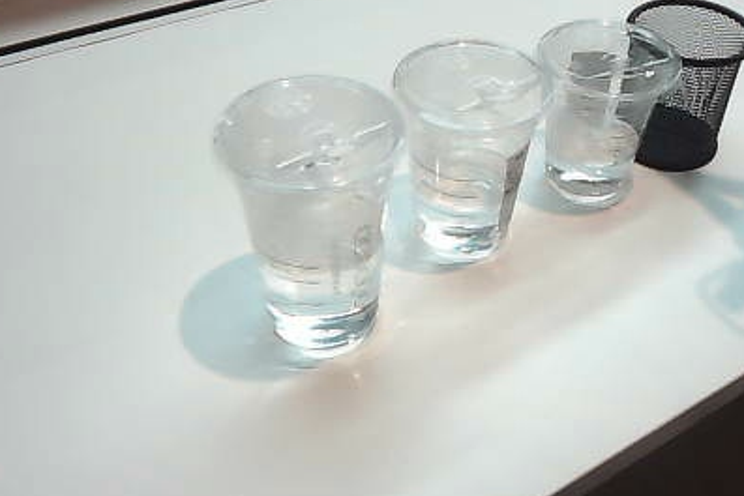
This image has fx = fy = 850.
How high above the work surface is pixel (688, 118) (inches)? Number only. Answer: 1.8
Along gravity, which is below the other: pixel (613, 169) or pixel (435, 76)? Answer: pixel (613, 169)
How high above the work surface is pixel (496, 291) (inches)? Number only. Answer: 0.0
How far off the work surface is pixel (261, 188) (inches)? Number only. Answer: 5.6
